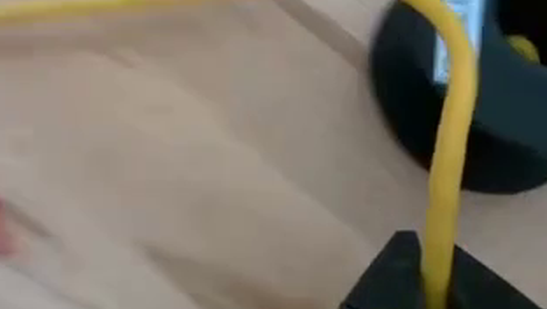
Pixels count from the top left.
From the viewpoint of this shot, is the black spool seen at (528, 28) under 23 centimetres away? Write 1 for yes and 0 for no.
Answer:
1
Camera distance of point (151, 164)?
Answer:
13.7 centimetres.
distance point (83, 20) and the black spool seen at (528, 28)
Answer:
11.0 centimetres.
